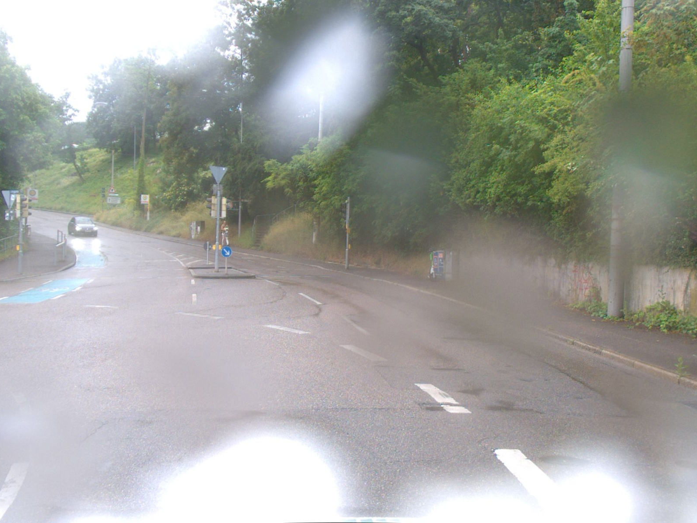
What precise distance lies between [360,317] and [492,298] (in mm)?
5462

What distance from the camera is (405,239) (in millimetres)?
32706

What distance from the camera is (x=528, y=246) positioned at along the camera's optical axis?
69.6 feet

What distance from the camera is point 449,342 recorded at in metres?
11.9

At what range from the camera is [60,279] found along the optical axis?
26.8m

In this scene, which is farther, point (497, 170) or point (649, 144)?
point (497, 170)

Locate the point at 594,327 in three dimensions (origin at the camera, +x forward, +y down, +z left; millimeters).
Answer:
(13547, 1209, -4706)

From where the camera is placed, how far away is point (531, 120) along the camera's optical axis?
61.3 feet

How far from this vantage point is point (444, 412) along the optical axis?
275 inches

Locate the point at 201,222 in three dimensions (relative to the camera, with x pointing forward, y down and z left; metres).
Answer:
(57.89, -3.05, 12.11)

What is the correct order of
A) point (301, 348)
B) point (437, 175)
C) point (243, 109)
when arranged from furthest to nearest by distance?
point (243, 109) → point (437, 175) → point (301, 348)

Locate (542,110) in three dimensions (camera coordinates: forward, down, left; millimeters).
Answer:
(18336, -3741, -5044)

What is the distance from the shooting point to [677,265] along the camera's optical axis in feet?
44.4

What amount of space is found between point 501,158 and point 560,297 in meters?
4.11

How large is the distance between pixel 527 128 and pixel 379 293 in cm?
663

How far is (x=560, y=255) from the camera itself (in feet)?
62.2

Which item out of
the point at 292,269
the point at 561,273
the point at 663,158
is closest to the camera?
the point at 663,158

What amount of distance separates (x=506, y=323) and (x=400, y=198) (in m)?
15.9

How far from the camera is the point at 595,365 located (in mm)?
10041

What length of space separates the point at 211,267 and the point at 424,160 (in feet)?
38.4

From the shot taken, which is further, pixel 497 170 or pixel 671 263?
pixel 497 170

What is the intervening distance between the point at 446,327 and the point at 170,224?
5350 centimetres

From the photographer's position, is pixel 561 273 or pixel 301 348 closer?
pixel 301 348
